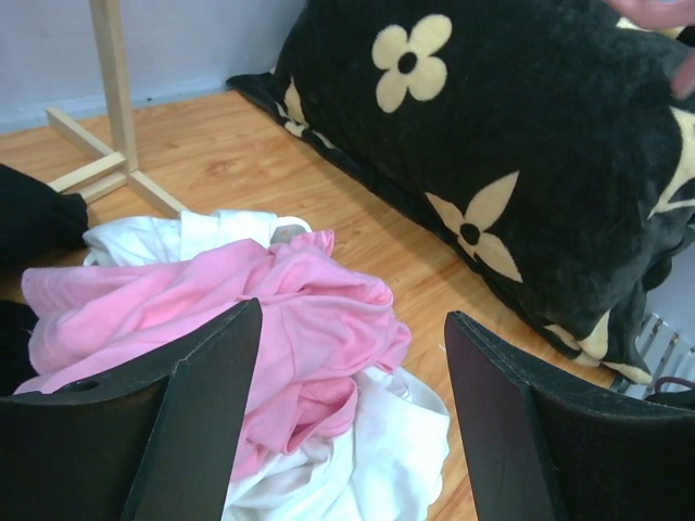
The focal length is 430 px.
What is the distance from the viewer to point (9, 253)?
322mm

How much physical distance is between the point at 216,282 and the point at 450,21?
396mm

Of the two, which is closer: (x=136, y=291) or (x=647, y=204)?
(x=136, y=291)

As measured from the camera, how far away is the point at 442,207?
0.548 meters

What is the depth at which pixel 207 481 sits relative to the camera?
100mm

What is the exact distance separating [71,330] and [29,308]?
18.1 centimetres

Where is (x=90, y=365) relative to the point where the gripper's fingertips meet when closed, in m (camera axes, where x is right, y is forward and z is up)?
(-0.139, 0.073, -0.035)

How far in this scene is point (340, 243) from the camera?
0.565 meters

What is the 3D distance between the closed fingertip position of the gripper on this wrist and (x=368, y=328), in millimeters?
165

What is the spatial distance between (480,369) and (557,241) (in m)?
0.406

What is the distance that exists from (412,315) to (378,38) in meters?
0.340

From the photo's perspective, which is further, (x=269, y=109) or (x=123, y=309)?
(x=269, y=109)

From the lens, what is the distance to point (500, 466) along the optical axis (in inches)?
3.61

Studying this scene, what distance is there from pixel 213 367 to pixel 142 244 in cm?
27.5

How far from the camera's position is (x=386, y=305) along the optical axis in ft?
1.013

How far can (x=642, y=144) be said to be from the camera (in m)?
0.405

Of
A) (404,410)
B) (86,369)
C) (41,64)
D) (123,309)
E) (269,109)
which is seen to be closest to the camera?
(86,369)

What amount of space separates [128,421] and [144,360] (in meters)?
0.029

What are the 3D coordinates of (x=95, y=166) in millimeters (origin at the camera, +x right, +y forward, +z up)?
(-284, 460, 107)

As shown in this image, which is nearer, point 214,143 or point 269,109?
point 214,143

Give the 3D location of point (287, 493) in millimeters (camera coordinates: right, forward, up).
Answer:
(-42, 266, -144)

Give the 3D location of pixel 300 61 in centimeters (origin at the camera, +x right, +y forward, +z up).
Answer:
(-7.7, 60.2, 29.0)

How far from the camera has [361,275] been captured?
305mm

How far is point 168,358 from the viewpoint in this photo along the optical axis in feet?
0.301

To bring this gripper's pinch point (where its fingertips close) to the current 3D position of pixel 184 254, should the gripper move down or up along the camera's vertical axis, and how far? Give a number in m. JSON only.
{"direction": "up", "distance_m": 0.028}

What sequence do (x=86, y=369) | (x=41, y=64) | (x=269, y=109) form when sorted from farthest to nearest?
(x=269, y=109), (x=41, y=64), (x=86, y=369)

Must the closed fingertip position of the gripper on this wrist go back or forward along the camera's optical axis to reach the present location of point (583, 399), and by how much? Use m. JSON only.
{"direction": "back", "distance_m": 0.077}
